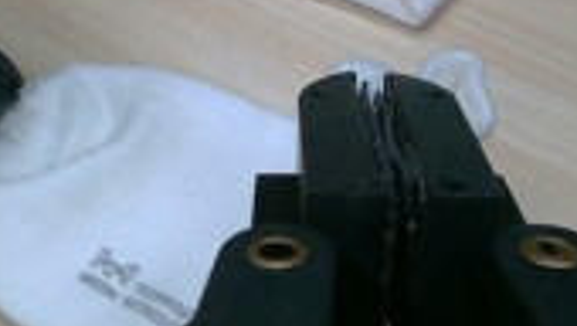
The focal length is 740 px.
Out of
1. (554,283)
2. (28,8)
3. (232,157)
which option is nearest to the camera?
(554,283)

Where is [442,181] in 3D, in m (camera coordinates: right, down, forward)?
(0.016, 0.002, 0.078)

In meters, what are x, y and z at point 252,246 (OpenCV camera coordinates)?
(-0.003, 0.008, 0.073)

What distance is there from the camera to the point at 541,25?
0.220 metres

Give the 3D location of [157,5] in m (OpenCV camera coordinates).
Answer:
(-0.042, -0.051, 0.236)

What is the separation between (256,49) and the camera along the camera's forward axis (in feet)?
0.730

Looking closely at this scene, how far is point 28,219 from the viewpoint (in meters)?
0.193

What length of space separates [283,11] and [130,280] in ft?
0.318

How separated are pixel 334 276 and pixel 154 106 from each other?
5.85 inches

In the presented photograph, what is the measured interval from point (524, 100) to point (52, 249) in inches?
5.20

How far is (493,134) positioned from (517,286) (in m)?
0.138

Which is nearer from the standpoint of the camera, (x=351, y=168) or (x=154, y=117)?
(x=351, y=168)

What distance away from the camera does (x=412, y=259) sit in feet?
0.256

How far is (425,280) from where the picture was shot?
77 mm

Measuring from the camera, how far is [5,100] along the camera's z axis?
19.8 cm

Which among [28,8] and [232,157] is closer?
[232,157]

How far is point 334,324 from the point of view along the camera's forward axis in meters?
0.066

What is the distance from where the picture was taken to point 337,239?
3.13 inches

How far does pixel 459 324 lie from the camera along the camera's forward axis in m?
0.079

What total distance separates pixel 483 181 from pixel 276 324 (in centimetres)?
2.8

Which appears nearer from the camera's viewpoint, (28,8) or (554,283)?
(554,283)

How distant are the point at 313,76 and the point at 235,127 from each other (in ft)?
0.097

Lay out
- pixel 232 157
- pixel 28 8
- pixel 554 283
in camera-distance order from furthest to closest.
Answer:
pixel 28 8
pixel 232 157
pixel 554 283
